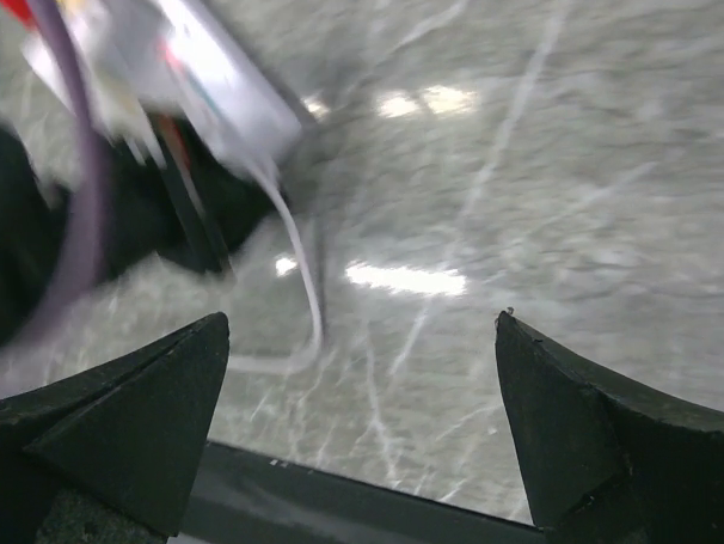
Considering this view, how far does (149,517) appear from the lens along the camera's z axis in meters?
0.10

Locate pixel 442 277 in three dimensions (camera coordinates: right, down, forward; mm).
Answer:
(57, 4, 329)

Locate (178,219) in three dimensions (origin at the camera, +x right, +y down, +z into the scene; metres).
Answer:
(-0.100, -0.029, 0.259)

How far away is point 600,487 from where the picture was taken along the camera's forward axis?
0.08 m

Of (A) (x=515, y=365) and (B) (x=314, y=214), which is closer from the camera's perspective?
(A) (x=515, y=365)

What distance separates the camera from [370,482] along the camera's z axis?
395 mm

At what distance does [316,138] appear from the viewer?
1.124 feet

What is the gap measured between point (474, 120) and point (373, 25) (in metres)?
0.09

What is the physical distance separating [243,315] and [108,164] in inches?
7.44

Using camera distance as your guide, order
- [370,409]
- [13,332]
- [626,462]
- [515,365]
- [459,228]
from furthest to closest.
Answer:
[370,409] > [459,228] > [13,332] > [515,365] > [626,462]

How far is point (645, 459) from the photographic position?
0.209 ft

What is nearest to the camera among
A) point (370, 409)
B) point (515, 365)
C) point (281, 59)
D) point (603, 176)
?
point (515, 365)

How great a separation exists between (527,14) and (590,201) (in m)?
0.12

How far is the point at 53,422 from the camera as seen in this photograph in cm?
7.3

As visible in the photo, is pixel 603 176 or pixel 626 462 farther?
pixel 603 176

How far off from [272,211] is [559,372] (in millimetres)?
283

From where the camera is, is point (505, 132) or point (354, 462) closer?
point (505, 132)

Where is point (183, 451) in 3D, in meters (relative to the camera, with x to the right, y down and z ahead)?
(-0.045, 0.045, 0.119)

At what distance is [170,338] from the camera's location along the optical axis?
0.12 metres

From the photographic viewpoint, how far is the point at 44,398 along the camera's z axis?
84mm

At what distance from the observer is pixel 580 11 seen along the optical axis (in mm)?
260

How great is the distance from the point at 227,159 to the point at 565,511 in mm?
321
